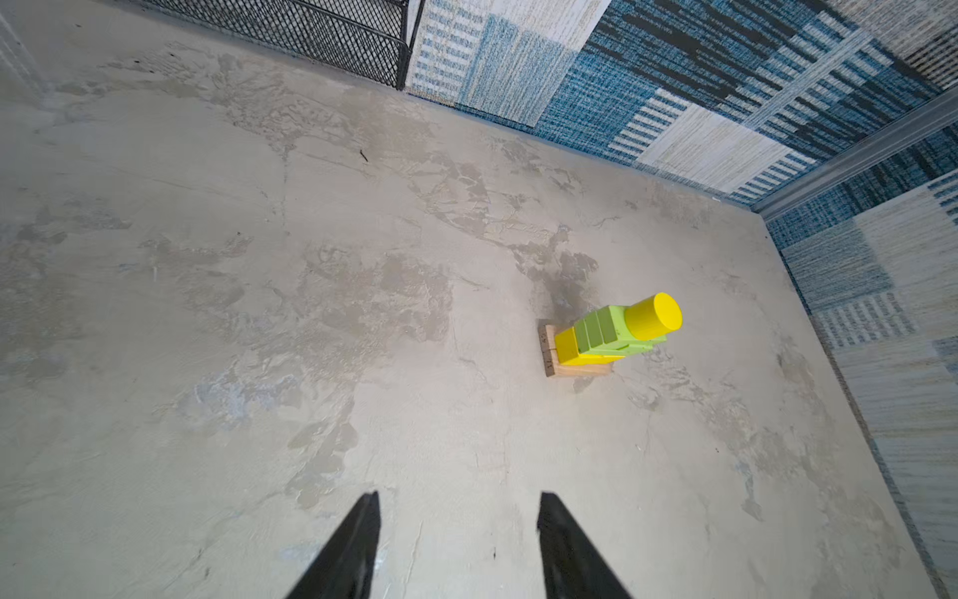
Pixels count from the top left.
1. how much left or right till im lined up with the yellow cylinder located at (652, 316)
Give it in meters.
Looks like 0.158m right.
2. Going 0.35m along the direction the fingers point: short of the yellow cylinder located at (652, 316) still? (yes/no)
No.
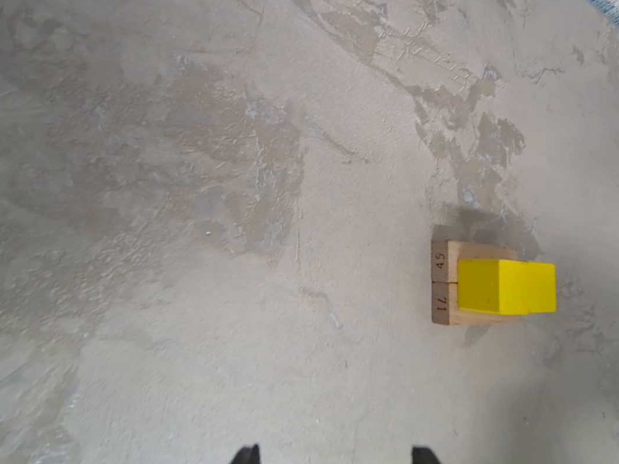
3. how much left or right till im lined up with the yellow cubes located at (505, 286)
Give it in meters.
Looks like 0.101m right.
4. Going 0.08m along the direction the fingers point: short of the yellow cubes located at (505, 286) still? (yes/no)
Yes.
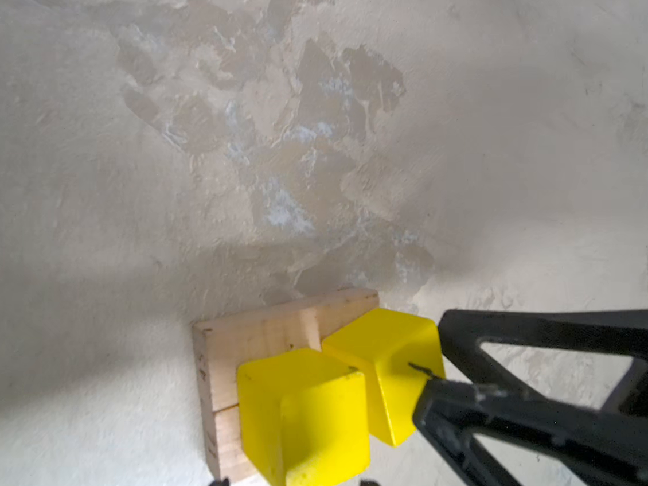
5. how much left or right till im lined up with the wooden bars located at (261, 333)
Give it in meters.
Looks like 0.010m left.
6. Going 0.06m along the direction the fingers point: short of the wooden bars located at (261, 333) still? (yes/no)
No.
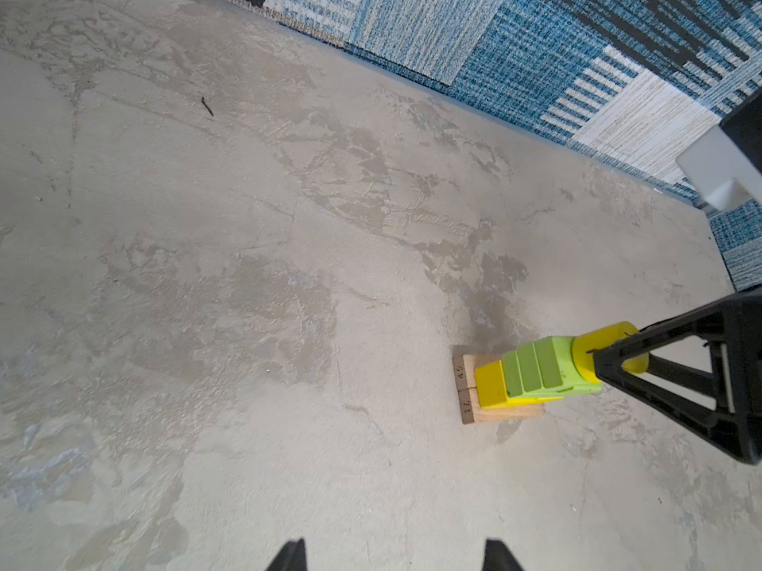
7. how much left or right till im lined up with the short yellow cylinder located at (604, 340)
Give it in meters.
Looks like 0.131m right.
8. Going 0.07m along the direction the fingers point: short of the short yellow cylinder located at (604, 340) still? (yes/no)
Yes.
